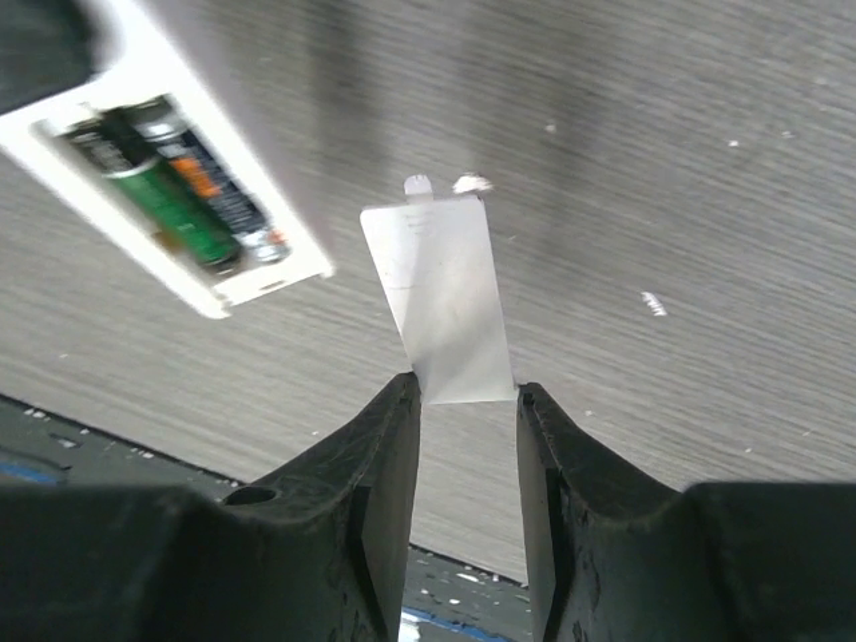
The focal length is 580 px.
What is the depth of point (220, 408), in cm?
24.8
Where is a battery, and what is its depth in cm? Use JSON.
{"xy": [155, 119], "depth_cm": 9.9}
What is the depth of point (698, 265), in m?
0.162
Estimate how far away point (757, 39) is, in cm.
12.7
